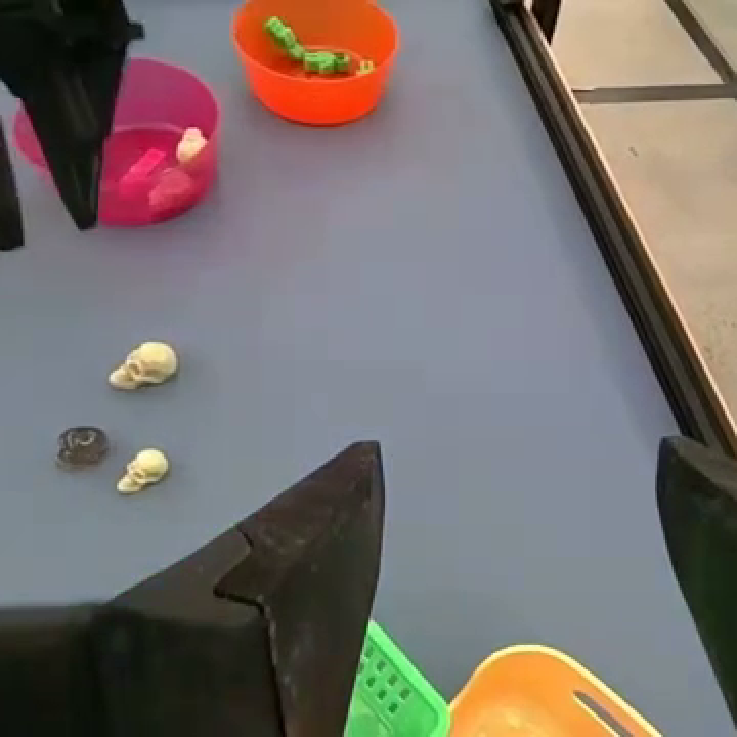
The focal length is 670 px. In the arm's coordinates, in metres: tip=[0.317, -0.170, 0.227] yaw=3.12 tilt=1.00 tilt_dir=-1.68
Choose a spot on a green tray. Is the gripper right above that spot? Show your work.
Green tray: pixel (398, 705)
Going straight down, the gripper lands at: (418, 687)
Gap right in the image ≈ -0.005 m
Gap up in the image ≈ -0.002 m
Image right, in the arm's axes = (cos(yaw), sin(yaw)) = (cos(3.12), sin(3.12)) = (-1.000, 0.022)
Image up, in the arm's axes = (-sin(yaw), cos(yaw)) = (-0.022, -1.000)
Move = gap right × image right + gap up × image up = -0.005 × (-1.000, 0.022) + (-0.002) × (-0.022, -1.000) = (0.005, 0.002) m
Target = tip + move = (0.317, -0.170) + (0.005, 0.002) = (0.322, -0.168) m
Distance to move = √(0.005² + 0.002²) = 0.005 m
Lined up (within 0.02 m)? 0.005 < 0.02, so yes
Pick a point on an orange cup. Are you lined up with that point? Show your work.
Orange cup: pixel (320, 109)
Going straight down, the gripper lands at: (418, 687)
Gap right in the image ≈ -0.083 m
Gap up in the image ≈ 0.372 m
Image right, in the arm's axes = (cos(yaw), sin(yaw)) = (cos(3.12), sin(3.12)) = (-1.000, 0.022)
Image up, in the arm's axes = (-sin(yaw), cos(yaw)) = (-0.022, -1.000)
Move = gap right × image right + gap up × image up = -0.083 × (-1.000, 0.022) + 0.372 × (-0.022, -1.000) = (0.075, -0.374) m
Target = tip + move = (0.317, -0.170) + (0.075, -0.374) = (0.392, -0.544) m
Distance to move = √(0.075² + (-0.374)²) = 0.381 m
Lined up (within 0.02 m)? 0.381 ≥ 0.02, so no
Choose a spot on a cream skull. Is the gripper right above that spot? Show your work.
Cream skull: pixel (146, 367)
Going straight down, the gripper lands at: (418, 687)
Gap right in the image ≈ -0.145 m
Gap up in the image ≈ 0.153 m
Image right, in the arm's axes = (cos(yaw), sin(yaw)) = (cos(3.12), sin(3.12)) = (-1.000, 0.022)
Image up, in the arm's axes = (-sin(yaw), cos(yaw)) = (-0.022, -1.000)
Move = gap right × image right + gap up × image up = -0.145 × (-1.000, 0.022) + 0.153 × (-0.022, -1.000) = (0.142, -0.156) m
Target = tip + move = (0.317, -0.170) + (0.142, -0.156) = (0.459, -0.326) m
Distance to move = √(0.142² + (-0.156)²) = 0.211 m
Lined up (within 0.02 m)? 0.211 ≥ 0.02, so no
